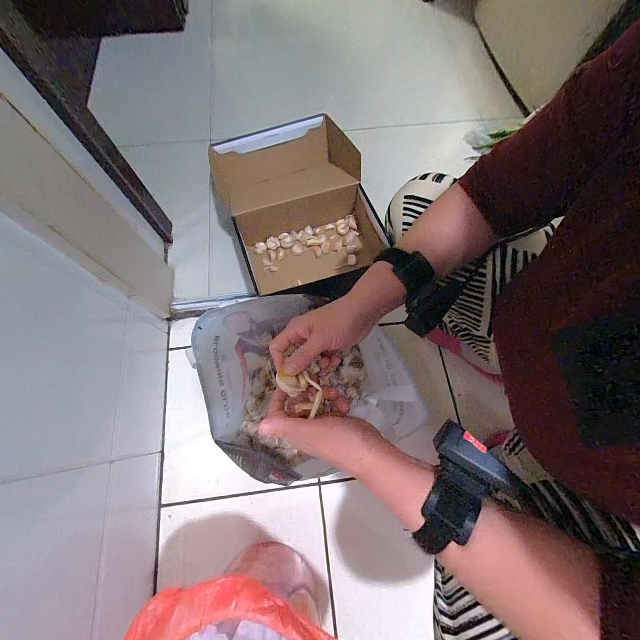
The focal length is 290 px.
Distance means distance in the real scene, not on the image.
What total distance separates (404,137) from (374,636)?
1144mm

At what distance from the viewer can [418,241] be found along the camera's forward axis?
306 mm

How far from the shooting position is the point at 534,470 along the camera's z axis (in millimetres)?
311

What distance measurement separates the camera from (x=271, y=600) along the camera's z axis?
0.307 metres

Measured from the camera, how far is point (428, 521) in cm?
22.3

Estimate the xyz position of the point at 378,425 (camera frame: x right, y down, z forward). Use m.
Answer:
(0.105, 0.190, 0.512)

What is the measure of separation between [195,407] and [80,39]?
927mm

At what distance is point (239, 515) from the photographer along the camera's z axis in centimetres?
52.9

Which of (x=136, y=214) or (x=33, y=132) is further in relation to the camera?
(x=136, y=214)

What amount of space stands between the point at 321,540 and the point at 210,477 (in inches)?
9.41

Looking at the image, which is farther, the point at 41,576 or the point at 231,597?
the point at 41,576

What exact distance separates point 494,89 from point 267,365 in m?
1.412

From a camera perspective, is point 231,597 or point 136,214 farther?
point 136,214

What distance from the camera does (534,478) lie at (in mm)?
303

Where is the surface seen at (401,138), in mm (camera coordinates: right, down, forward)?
(243, -539, 849)

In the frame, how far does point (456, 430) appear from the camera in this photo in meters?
0.259

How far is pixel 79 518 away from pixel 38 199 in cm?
55.1

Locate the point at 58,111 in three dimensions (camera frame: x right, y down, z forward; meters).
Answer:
(-0.358, -0.285, 0.391)

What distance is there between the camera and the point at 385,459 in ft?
0.818

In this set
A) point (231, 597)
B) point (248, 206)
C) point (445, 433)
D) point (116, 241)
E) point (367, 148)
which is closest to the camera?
point (445, 433)

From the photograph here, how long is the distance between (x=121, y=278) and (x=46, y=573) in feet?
1.687

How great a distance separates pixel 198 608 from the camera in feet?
0.965

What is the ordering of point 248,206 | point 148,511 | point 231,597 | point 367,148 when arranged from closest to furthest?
point 231,597, point 148,511, point 248,206, point 367,148
